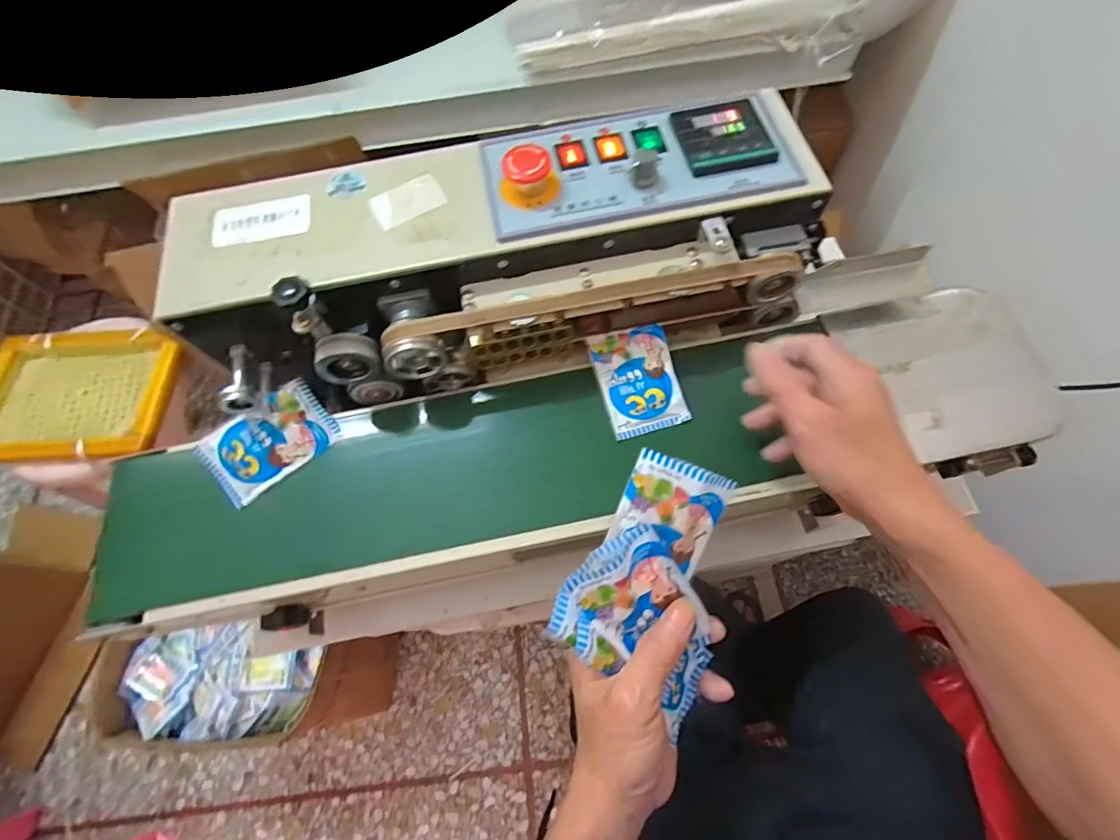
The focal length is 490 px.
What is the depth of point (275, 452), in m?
0.418
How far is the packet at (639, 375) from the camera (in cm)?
42.5
